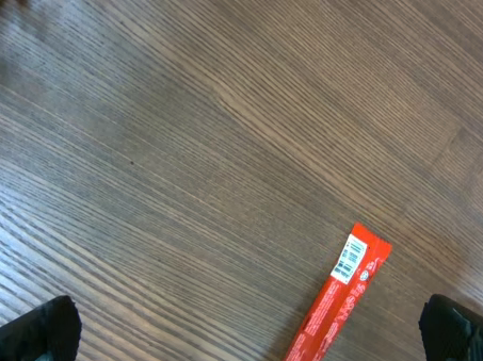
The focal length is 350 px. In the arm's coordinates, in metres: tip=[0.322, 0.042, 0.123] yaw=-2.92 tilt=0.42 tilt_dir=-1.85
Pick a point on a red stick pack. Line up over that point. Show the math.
Red stick pack: at (366, 249)
Going straight down, the gripper lands at: (209, 224)
Gap right in the image ≈ 0.114 m
Gap up in the image ≈ -0.023 m
Image right, in the arm's axes = (cos(yaw), sin(yaw)) = (cos(-2.92), sin(-2.92)) = (-0.976, -0.220)
Image up, in the arm's axes = (-sin(yaw), cos(yaw)) = (0.220, -0.976)
Move = gap right × image right + gap up × image up = 0.114 × (-0.976, -0.220) + (-0.023) × (0.220, -0.976) = (-0.116, -0.003) m
Goal = tip + move = (0.322, 0.042) + (-0.116, -0.003) = (0.206, 0.039) m
Distance to move = √((-0.116)² + (-0.003)²) = 0.116 m
Lined up before the move (within 0.02 m)? 0.116 ≥ 0.02, so no
